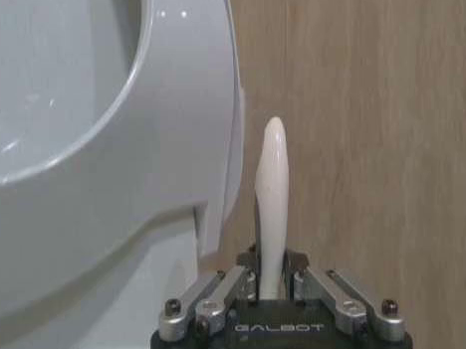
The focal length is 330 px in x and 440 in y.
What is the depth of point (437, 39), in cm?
45.5
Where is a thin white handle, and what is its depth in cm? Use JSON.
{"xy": [272, 207], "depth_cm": 20.8}
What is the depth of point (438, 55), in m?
0.455
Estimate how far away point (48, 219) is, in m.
0.184
